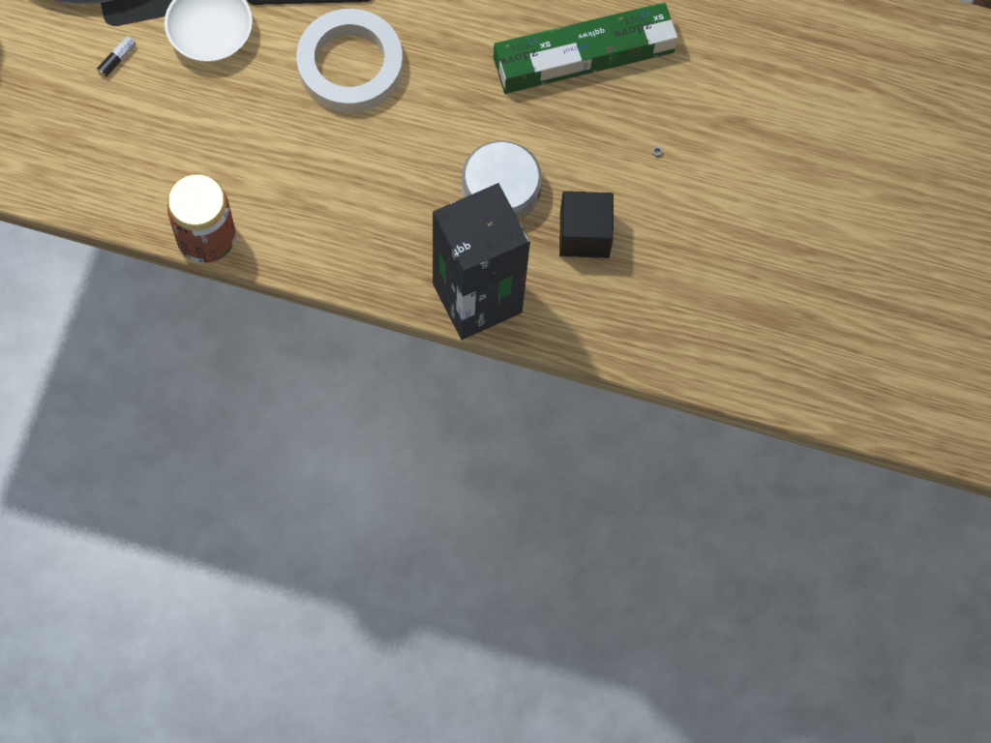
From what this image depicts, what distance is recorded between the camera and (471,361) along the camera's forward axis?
2762 mm

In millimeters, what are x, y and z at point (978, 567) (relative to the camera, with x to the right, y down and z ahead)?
(638, 259, 2688)

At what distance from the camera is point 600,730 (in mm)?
2604

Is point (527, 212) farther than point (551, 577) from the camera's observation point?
No

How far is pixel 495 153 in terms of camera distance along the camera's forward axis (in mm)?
2155

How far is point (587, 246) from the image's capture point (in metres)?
2.126

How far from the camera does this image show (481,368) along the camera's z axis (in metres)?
2.759

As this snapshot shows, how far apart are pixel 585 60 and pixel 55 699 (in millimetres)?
1079

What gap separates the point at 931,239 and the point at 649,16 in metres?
0.387

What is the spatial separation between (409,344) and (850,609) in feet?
2.244

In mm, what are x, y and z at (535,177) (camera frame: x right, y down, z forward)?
(42, -205, 2147)

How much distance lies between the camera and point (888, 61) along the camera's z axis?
88.30 inches

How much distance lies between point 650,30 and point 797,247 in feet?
0.936

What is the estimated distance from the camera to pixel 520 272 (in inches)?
79.38

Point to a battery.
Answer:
[116,56]

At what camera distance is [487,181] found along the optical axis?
2144 millimetres

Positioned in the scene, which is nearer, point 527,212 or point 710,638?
point 527,212
